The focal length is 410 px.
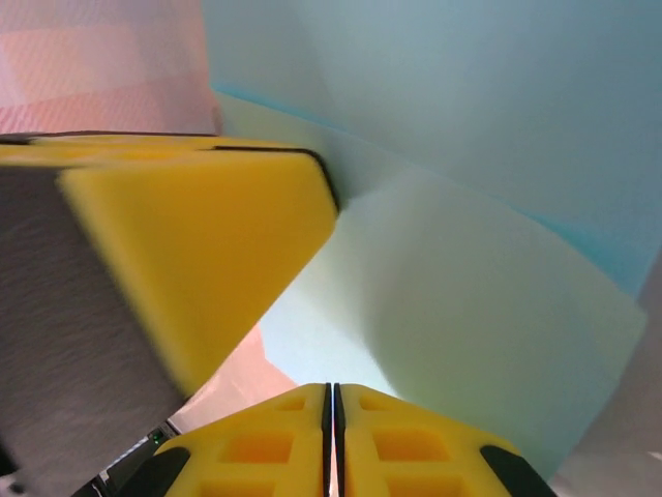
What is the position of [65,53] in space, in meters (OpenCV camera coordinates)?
(-0.108, -0.081, 0.166)

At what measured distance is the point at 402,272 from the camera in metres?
0.08

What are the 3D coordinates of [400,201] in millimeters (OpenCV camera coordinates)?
(14, -9, 74)

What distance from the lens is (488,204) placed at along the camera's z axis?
0.205ft

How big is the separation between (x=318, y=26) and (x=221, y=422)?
7.1 centimetres

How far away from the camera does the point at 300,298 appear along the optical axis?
11.6 cm

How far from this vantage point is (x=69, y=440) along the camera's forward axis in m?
0.06

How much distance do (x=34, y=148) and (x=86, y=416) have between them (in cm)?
4.4

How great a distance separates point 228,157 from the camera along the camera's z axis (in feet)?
0.21

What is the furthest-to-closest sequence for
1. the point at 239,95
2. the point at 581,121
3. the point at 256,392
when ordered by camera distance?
the point at 256,392 → the point at 239,95 → the point at 581,121

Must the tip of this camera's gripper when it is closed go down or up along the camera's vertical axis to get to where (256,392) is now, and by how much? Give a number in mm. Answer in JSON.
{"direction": "down", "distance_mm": 29}

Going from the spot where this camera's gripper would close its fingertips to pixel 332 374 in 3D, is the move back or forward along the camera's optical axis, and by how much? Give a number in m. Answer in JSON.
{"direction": "forward", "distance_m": 0.029}

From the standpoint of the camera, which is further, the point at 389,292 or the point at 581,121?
the point at 389,292

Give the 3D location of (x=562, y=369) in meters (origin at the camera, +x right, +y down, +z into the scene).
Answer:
(0.038, 0.019, 0.066)

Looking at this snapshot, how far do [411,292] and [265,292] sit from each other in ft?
0.11

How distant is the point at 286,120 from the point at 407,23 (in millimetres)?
35

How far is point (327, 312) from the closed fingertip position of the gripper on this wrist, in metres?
0.02

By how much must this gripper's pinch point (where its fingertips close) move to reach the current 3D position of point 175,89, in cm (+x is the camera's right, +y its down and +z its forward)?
(-4.5, -8.1, 2.2)

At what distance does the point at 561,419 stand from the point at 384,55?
0.224 ft

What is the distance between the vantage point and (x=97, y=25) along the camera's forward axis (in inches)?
5.24

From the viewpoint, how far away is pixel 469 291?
0.07 m

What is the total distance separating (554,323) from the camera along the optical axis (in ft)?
0.21

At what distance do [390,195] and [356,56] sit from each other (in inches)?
0.96

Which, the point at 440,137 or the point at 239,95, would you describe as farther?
the point at 239,95

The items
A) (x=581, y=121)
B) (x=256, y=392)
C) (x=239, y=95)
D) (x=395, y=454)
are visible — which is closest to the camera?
(x=581, y=121)

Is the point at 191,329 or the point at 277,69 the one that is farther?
the point at 277,69

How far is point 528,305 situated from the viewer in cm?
6.5
